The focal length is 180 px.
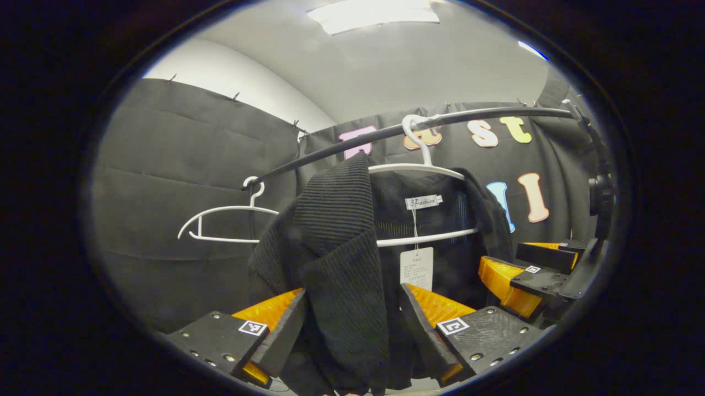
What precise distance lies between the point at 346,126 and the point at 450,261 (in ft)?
4.209

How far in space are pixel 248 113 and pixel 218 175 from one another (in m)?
0.610

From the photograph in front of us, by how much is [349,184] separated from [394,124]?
112.2 cm

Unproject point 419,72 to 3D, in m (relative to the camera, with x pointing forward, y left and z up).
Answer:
(1.523, -0.843, 1.812)

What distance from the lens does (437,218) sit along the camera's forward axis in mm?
216

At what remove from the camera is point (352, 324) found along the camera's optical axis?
0.316 ft

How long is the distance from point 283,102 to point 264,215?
1.623 metres

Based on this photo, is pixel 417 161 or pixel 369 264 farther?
pixel 417 161

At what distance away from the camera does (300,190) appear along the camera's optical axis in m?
1.165

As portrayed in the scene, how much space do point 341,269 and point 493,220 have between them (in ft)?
0.701

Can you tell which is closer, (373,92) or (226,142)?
(226,142)

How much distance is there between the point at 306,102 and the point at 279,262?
102.95 inches

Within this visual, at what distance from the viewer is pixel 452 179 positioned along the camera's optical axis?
0.232 metres

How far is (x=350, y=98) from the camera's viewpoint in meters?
2.178

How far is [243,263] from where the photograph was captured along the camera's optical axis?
75.8 centimetres

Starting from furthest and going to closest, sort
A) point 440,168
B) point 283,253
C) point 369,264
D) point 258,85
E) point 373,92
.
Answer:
point 373,92
point 258,85
point 440,168
point 283,253
point 369,264

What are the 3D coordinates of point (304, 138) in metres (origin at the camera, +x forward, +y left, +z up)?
(1.367, 0.397, 0.589)

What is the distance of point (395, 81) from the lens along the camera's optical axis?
69.65 inches

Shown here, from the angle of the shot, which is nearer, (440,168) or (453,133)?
(440,168)

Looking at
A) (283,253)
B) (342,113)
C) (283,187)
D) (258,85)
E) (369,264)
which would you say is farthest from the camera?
(342,113)

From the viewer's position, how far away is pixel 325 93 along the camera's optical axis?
82.71 inches

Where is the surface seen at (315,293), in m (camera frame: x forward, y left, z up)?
(0.114, 0.028, -0.080)

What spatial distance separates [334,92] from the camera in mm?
2076
